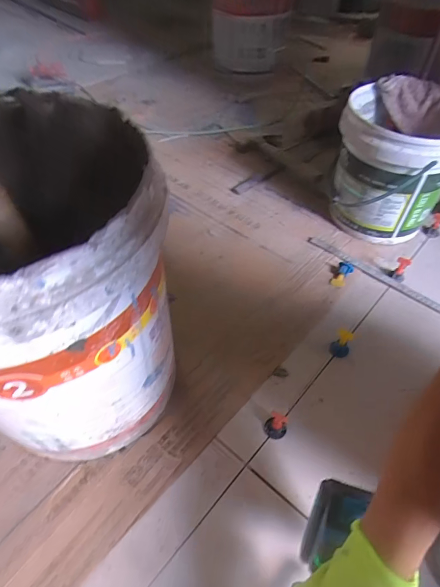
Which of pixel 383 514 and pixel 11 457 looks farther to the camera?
pixel 11 457

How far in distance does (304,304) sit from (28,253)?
47.5cm

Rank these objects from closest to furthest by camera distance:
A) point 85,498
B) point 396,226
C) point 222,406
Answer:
point 85,498 → point 222,406 → point 396,226

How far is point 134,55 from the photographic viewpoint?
1.215 metres

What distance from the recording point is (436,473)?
11.09 inches

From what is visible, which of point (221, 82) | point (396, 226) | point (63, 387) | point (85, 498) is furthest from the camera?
point (221, 82)

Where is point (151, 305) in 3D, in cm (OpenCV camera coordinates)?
(-7.2, 1.4, 39.4)

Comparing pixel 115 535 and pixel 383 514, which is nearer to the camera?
pixel 383 514

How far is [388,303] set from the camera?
68.3 cm

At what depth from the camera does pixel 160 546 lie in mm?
444

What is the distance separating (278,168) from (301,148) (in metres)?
0.105

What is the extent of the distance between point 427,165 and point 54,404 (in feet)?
2.156

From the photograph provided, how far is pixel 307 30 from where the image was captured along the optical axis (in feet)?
4.764

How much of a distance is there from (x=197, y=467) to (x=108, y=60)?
135.6cm

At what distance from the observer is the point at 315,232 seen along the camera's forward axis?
81.2cm

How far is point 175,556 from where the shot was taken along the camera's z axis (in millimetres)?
438

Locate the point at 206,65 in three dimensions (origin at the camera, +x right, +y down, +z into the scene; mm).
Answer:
(-40, -715, 1204)

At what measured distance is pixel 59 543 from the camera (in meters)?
0.441

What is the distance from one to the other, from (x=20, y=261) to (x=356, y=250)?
24.84 inches

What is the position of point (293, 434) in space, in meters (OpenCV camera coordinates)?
(0.108, 0.208, 0.523)

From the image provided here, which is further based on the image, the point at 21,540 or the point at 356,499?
the point at 21,540

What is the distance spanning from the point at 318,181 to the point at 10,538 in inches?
34.47

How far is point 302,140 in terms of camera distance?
1.046 meters
